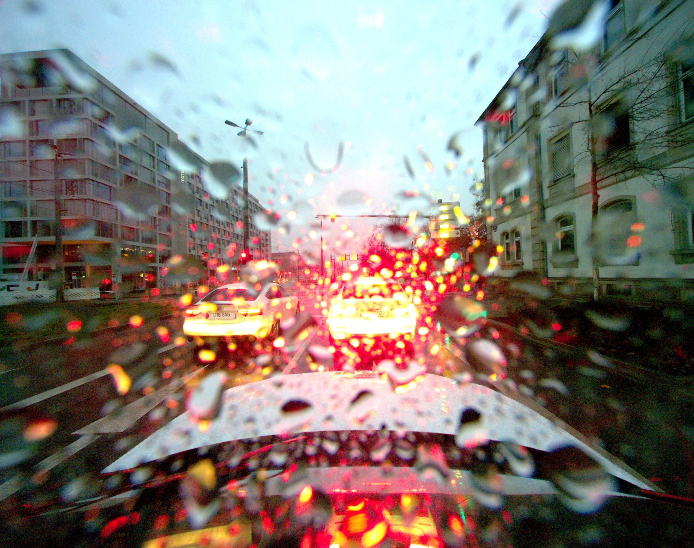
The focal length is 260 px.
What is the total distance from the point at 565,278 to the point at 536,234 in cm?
270

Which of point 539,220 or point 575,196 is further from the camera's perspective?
point 539,220

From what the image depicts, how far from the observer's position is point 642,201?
28.4ft

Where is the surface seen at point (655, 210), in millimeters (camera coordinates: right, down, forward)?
(9699, -1947, 8298)

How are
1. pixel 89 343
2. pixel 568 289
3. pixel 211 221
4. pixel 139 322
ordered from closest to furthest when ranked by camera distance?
pixel 89 343, pixel 139 322, pixel 568 289, pixel 211 221

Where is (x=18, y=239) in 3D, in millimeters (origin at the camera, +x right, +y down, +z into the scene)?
(-51570, -5033, 40137)

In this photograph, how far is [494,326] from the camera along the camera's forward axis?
7.51 meters

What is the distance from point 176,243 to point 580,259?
2710 inches

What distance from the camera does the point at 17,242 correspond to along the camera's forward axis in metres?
39.9

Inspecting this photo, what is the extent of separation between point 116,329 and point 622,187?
17.4m

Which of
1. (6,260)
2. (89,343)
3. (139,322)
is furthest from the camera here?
(6,260)

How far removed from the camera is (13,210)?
40.4m

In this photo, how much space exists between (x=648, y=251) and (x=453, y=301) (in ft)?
23.2

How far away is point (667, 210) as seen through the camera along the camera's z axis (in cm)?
799

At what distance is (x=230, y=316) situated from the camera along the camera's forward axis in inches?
204

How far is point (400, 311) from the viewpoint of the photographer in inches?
195

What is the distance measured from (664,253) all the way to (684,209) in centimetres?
134

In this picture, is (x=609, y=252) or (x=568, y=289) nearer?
(x=609, y=252)

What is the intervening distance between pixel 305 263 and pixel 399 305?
45244 mm

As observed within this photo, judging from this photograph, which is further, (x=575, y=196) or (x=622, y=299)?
(x=575, y=196)

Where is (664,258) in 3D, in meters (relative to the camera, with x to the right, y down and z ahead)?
(9.76, -0.43, 8.10)

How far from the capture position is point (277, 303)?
6.27m

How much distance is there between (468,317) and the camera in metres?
9.15
